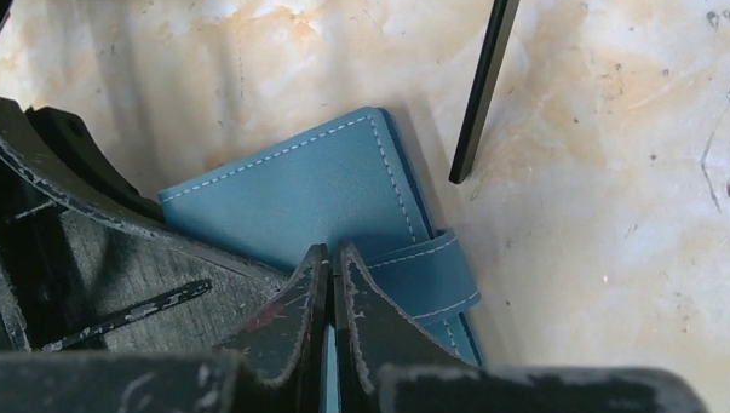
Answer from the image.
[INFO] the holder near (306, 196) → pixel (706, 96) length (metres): 0.106
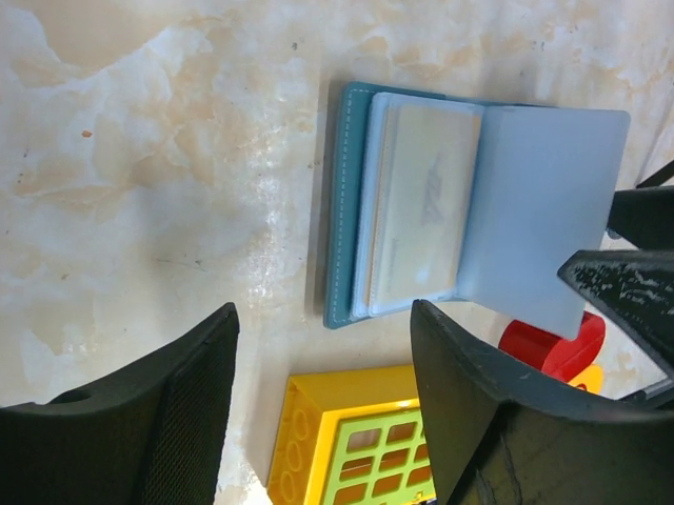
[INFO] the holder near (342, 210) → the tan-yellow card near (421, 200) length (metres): 0.040
